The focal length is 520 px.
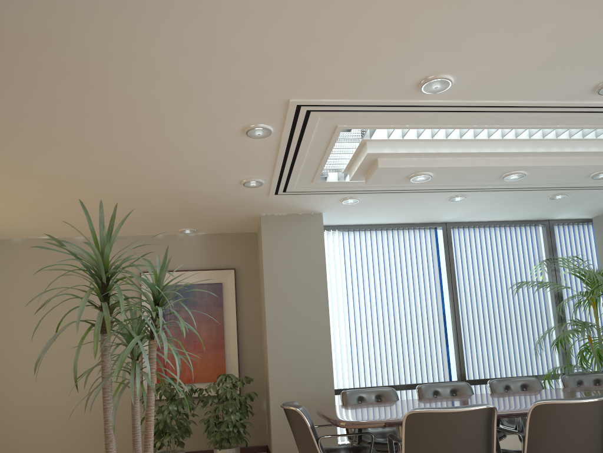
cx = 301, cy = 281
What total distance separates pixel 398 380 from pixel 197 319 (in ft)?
9.54

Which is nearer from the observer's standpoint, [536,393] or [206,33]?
[206,33]

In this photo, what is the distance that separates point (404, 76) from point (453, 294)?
4509 mm

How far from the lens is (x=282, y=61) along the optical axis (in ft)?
10.5

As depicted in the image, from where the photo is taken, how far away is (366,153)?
4502mm

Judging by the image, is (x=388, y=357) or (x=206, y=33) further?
(x=388, y=357)

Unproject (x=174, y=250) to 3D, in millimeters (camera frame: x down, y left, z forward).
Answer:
(-439, 1775, 7261)

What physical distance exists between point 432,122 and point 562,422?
2430 millimetres

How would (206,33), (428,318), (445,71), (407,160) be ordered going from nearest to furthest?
(206,33), (445,71), (407,160), (428,318)

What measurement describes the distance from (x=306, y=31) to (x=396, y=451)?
12.1 ft

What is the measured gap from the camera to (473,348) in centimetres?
744

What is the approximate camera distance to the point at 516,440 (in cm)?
672

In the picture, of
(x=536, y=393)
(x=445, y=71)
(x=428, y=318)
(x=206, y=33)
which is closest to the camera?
(x=206, y=33)

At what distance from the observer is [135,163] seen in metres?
4.66

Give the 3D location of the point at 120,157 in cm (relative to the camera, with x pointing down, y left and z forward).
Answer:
(-107, 157, 451)

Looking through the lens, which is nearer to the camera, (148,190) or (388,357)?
(148,190)

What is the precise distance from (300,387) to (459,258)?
10.3ft

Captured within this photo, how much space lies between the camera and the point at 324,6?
2.71 m

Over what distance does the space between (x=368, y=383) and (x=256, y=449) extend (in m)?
1.76

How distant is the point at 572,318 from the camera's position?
7.70 m

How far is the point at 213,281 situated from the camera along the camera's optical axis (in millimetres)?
7249

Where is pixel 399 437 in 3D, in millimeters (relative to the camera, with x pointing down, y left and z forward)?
(1342, -848, 4490)

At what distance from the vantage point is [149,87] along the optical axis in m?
3.39
